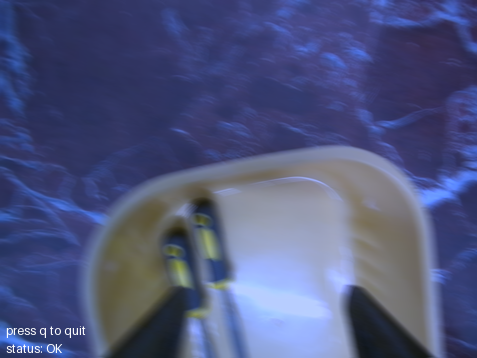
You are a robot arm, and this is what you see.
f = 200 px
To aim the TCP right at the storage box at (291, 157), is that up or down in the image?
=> up
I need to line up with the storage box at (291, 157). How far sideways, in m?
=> 0.011 right
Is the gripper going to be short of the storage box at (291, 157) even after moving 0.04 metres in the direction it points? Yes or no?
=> no
